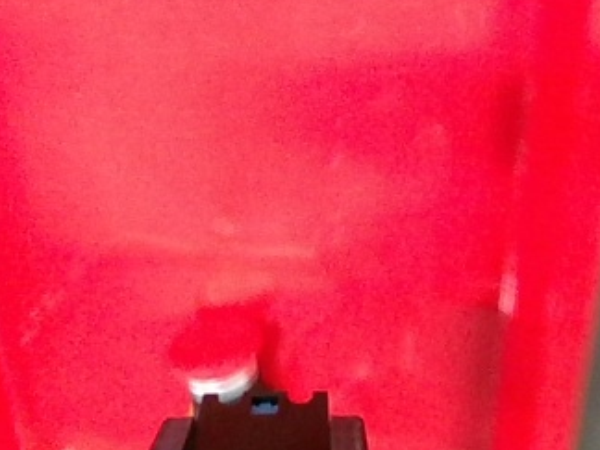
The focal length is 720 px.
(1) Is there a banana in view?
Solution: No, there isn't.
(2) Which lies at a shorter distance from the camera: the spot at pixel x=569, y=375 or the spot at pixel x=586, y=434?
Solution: The spot at pixel x=569, y=375.
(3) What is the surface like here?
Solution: A smooth, bright red surface
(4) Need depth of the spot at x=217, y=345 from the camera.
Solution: 28.9 cm.
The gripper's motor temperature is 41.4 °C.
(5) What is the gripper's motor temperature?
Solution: 41.4 °C
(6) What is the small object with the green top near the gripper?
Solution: Its top is red, not green, and it isn't clear what the object is.
